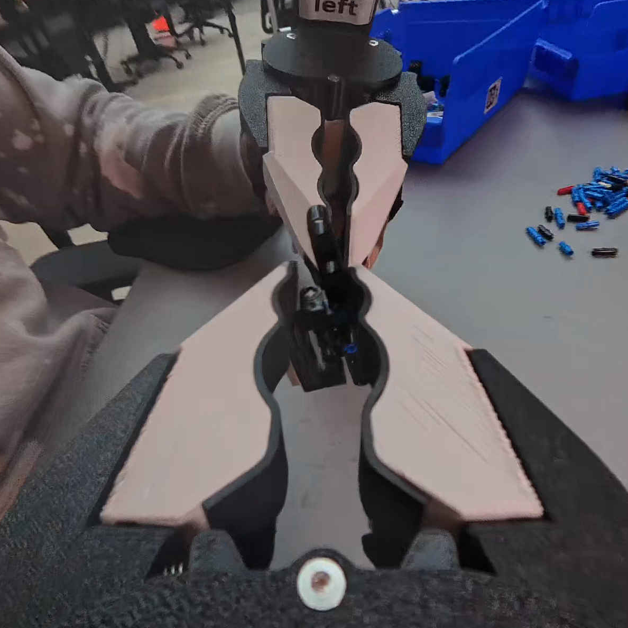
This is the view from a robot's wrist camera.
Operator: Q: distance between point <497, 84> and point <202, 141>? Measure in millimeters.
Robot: 361 mm
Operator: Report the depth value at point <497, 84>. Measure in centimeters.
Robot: 49 cm
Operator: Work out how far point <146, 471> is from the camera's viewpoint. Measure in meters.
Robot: 0.07 m
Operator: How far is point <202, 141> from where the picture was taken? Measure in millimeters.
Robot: 341 mm
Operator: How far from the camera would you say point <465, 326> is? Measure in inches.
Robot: 11 in
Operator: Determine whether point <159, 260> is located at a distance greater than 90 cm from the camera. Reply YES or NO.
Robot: NO
